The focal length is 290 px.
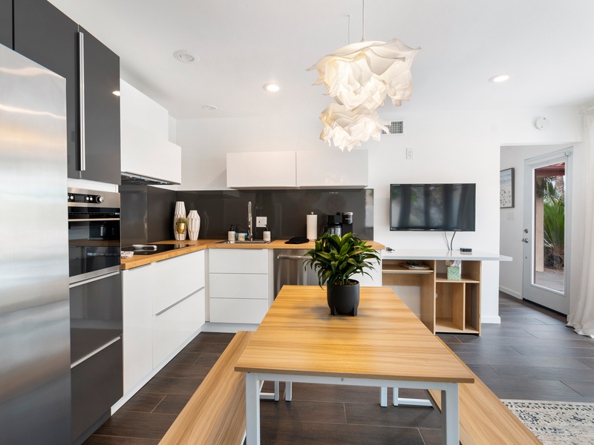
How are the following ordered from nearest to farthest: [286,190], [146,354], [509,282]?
[146,354] → [286,190] → [509,282]

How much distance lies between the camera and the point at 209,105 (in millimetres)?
3366

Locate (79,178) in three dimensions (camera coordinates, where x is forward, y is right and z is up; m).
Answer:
(1.58, -1.17, 0.24)

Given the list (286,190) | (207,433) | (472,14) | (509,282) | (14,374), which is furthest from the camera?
(509,282)

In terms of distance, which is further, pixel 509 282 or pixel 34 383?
pixel 509 282

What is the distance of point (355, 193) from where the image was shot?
3.71 m

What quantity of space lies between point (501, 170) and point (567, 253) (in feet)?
5.94

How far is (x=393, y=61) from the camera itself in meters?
1.06

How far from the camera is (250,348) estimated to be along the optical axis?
106 centimetres

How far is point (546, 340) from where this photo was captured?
2.98 m

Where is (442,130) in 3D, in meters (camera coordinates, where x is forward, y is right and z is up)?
(3.56, 1.80, 1.14)

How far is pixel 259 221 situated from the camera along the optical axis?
3.79 meters

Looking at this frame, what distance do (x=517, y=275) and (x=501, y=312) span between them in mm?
1143

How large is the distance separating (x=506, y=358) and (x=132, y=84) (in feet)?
14.2

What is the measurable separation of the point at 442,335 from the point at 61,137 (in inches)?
141

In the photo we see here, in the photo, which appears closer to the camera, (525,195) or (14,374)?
(14,374)

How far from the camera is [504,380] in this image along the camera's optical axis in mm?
2227

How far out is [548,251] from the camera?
4.08 meters

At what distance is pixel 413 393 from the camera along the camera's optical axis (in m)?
2.09

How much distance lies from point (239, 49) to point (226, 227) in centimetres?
221

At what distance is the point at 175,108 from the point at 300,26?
2.12 m

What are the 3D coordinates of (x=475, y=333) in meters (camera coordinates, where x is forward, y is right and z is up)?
(3.13, 1.94, -1.21)
